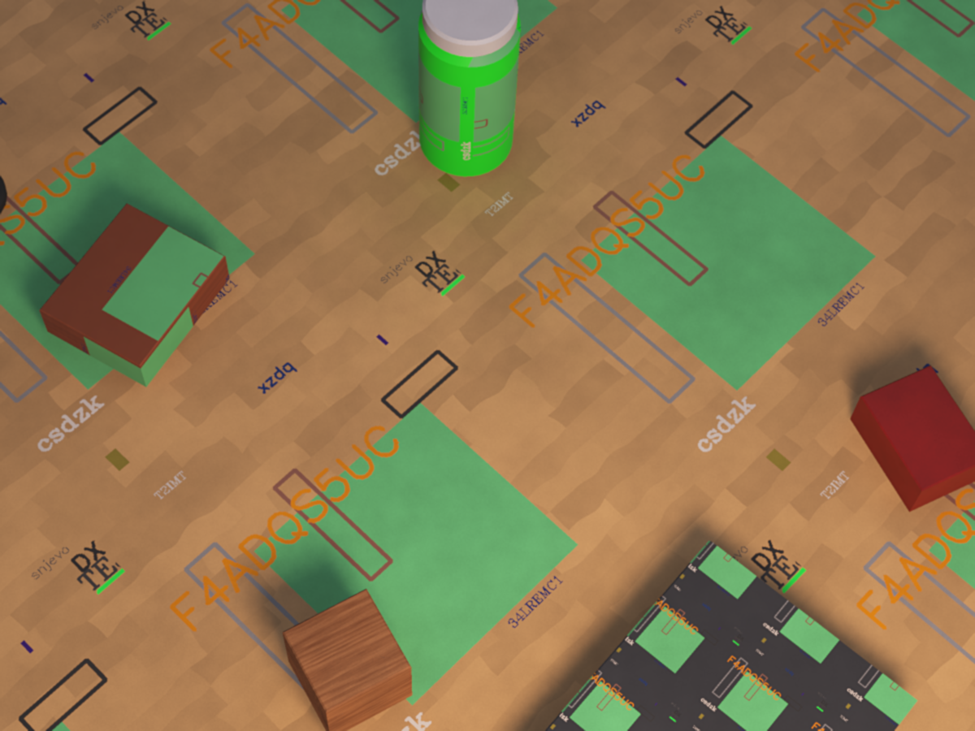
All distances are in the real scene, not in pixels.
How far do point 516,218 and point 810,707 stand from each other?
1.239ft

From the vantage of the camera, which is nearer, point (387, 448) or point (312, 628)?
point (312, 628)

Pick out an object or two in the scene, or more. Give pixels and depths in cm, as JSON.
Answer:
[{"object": "cube", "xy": [348, 663], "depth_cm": 100.7}, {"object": "block", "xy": [917, 437], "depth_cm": 110.4}]

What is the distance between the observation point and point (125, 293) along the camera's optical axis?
44.83 inches

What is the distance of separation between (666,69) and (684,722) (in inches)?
18.68

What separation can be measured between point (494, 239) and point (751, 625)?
31.4 centimetres

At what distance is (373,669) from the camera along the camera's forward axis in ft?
3.301

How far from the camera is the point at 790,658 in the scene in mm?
1039

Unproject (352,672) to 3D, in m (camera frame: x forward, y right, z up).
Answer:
(1.005, -0.074, -0.169)

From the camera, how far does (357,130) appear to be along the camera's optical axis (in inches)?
48.66

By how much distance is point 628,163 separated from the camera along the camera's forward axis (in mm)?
1230

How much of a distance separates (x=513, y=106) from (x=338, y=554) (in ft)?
1.027

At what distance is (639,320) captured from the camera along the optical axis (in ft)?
3.852

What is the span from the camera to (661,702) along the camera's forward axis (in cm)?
102.5

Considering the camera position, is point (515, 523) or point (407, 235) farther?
point (407, 235)

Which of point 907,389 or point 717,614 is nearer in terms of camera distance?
point 717,614

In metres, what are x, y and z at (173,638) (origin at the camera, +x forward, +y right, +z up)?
(1.066, -0.183, -0.160)

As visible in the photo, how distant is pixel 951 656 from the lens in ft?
3.526
